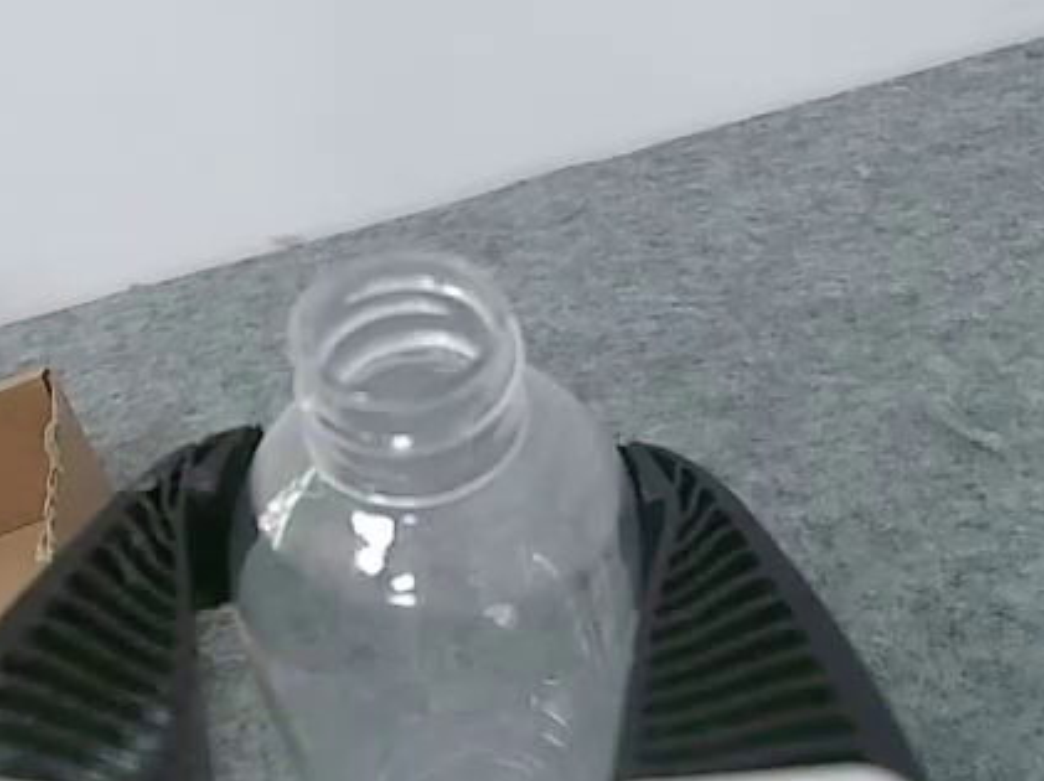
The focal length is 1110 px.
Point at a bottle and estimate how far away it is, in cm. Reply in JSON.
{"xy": [435, 598], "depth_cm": 10.9}
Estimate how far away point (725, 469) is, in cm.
32.0
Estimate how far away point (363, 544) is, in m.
0.110
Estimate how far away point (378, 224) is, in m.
0.496
